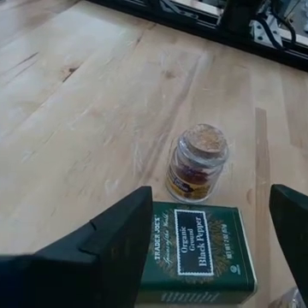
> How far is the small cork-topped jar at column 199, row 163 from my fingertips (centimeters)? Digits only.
9
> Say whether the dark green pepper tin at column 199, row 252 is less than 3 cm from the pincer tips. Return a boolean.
False
